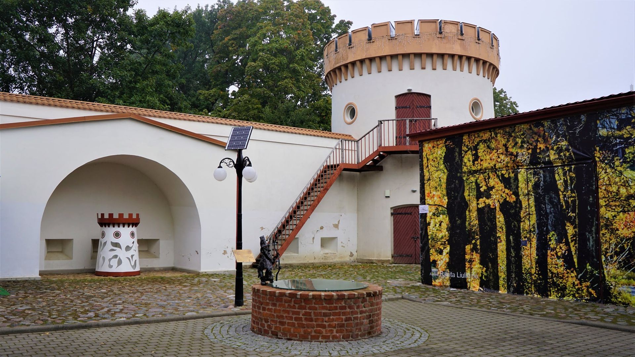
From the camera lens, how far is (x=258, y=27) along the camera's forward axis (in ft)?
107

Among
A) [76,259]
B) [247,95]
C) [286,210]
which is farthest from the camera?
[247,95]

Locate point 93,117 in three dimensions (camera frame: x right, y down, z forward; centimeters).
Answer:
(-605, -165, 1494)

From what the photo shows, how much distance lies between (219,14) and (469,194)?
2748 centimetres

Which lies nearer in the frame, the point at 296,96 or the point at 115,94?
the point at 115,94

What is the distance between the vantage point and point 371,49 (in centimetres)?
2241

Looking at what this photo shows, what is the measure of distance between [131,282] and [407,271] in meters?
8.58

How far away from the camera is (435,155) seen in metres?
14.8

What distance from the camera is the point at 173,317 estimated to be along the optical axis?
948 centimetres

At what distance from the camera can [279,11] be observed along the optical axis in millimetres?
34062

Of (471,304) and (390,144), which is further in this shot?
(390,144)

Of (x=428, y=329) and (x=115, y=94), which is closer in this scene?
(x=428, y=329)

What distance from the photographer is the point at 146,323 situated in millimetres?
9141

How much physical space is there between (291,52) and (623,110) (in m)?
23.1

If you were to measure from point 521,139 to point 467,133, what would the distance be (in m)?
1.52

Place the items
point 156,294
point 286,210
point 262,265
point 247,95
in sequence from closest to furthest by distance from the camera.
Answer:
1. point 262,265
2. point 156,294
3. point 286,210
4. point 247,95

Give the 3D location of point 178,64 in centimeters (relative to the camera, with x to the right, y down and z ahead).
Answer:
(-739, -605, 2938)

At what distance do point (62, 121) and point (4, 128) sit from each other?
1.35 metres

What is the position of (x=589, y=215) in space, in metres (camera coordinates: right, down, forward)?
(5.65, 0.77, 11.48)

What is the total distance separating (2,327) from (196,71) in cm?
3135

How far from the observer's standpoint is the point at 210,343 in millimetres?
7742

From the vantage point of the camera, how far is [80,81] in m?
26.5

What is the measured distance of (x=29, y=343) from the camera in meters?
7.48
